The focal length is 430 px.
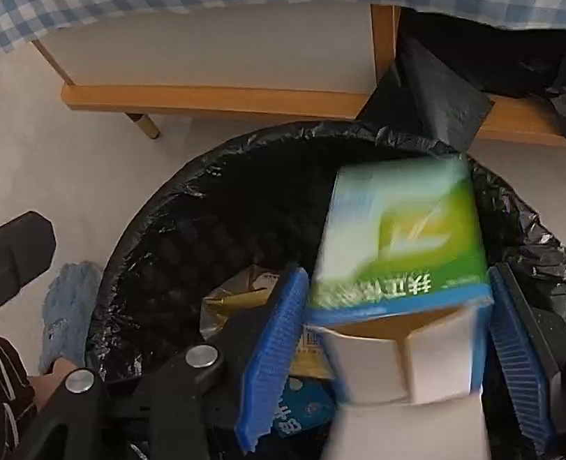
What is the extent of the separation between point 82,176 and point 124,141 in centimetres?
9.4

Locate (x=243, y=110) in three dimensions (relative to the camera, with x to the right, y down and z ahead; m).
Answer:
(-0.040, -0.110, 0.397)

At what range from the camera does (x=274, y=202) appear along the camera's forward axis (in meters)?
0.303

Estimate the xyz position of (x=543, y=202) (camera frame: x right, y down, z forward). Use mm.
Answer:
(307, -27, 444)

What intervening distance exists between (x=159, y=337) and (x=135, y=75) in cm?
27.3

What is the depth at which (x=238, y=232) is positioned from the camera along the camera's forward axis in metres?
0.313

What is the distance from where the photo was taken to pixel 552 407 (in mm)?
60

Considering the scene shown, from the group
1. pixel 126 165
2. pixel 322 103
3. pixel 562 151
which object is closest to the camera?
pixel 322 103

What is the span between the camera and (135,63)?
15.72 inches

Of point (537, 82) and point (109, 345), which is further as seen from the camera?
point (537, 82)

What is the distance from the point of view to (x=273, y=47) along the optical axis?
331mm

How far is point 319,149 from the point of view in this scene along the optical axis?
0.256 meters

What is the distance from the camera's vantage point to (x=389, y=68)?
0.313 m

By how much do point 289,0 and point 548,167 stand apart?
1.286 feet

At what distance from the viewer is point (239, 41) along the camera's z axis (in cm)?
33.1

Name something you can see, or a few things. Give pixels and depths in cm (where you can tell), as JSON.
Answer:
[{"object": "green box", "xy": [405, 245]}, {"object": "bin", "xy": [167, 217], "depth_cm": 26.6}]

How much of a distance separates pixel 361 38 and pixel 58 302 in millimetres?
500

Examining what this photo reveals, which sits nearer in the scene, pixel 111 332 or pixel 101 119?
pixel 111 332
